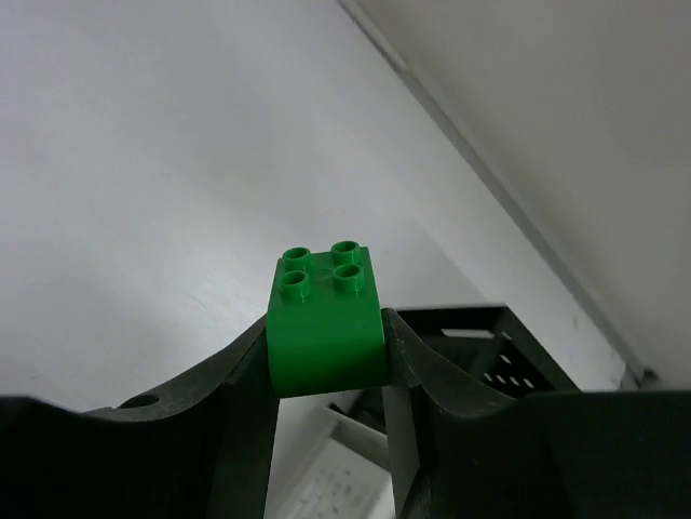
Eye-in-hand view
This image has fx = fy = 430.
Q1. Camera distance of the point at (4, 343)? I need it in millimeters.
A1. Along the camera's viewing axis, the point at (4, 343) is 255 mm out.

Q2. camera distance: the point at (404, 74) less than the point at (41, 203)? Reply YES or NO.
A2. NO.

Q3. Quick one: depth of the point at (4, 132)? I need it in millimeters.
A3. The distance between the lens and the point at (4, 132) is 266 mm.

